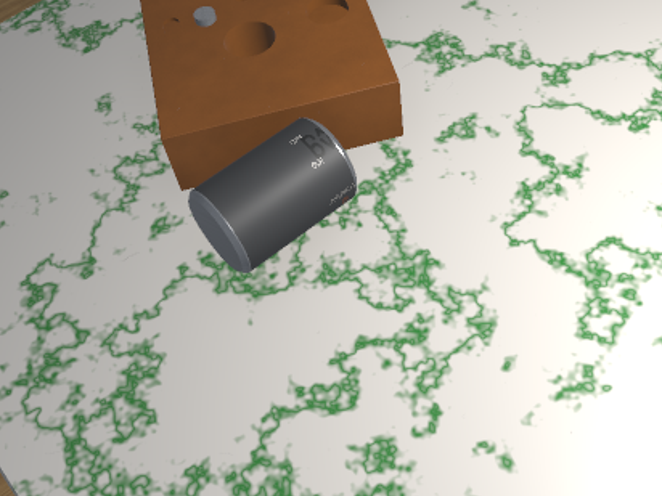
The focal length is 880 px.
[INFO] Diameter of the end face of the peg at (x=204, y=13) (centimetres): 1.8 cm
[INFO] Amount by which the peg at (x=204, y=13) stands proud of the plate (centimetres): 0.7 cm
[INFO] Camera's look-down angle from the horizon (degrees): 54 deg
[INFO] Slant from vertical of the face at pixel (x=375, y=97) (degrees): 0 deg
